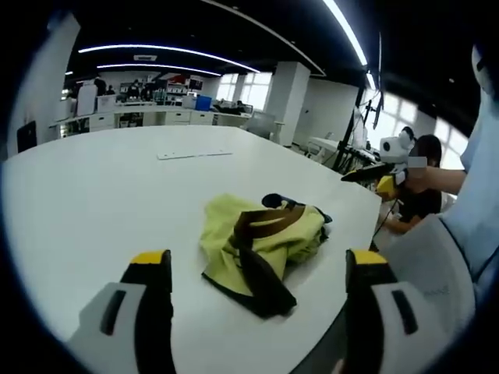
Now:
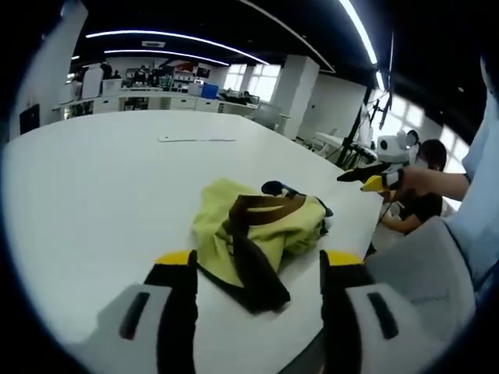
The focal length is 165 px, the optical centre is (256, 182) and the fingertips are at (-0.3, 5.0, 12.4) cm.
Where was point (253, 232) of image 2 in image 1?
[257, 245]
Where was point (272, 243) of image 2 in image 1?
[276, 253]
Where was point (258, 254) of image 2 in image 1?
[263, 264]
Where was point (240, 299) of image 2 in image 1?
[250, 307]
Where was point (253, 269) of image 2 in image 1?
[260, 279]
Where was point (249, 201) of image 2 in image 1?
[252, 216]
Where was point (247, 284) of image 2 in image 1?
[256, 292]
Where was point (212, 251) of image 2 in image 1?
[220, 264]
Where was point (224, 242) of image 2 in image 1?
[231, 256]
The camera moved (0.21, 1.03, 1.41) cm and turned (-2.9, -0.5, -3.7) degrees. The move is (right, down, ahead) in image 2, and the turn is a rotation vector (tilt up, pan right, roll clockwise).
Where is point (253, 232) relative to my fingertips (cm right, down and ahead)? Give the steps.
Same point in image 1: (257, 245)
Lens distortion: small
With the camera's turn undone = (257, 245) rotated by (2.9, 0.5, 3.7) degrees = (255, 236)
Shift in y = 236 - 232 = 4 px, too small to triangulate
Depth ≈ 20.4 cm
Right of the camera ≈ -0.5 cm
Down from the camera ≈ 6.4 cm
Offset = (right, down, depth) - fingertips = (-0.5, 6.4, 20.4) - (-0.3, 5.0, 12.4) = (-0.2, 1.4, 8.0) cm
If I closed now, would that point be between the fingertips? no
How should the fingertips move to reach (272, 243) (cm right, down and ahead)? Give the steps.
Same point in image 1: (276, 253)
Lens distortion: small
With the camera's turn undone = (276, 253) rotated by (2.9, 0.5, 3.7) degrees = (273, 245)
Shift in y = 245 - 243 = 2 px, too small to triangulate
Depth ≈ 19.3 cm
Right of the camera ≈ 2.0 cm
Down from the camera ≈ 7.6 cm
Offset = (right, down, depth) - fingertips = (2.0, 7.6, 19.3) - (-0.3, 5.0, 12.4) = (2.3, 2.6, 6.9) cm
If I closed now, would that point be between the fingertips? no
